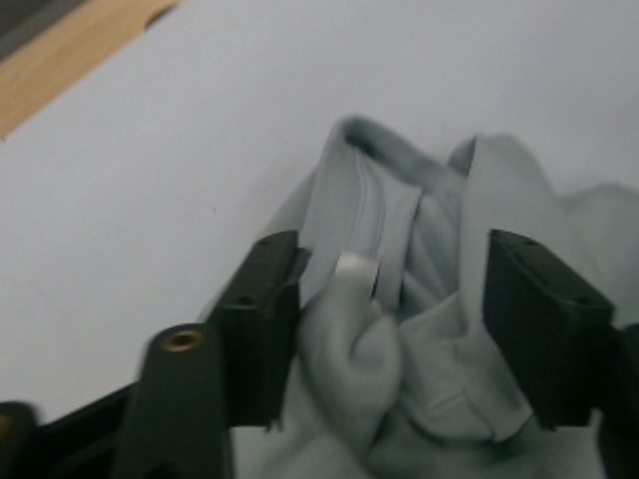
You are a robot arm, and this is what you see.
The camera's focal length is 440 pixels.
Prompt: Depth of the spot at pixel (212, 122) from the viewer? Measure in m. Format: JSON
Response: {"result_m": 0.284}

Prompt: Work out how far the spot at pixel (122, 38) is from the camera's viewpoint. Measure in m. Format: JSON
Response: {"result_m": 0.359}

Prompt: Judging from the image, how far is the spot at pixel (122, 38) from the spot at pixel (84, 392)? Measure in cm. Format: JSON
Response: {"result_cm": 27.7}

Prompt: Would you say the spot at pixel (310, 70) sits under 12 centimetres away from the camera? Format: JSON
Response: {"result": false}

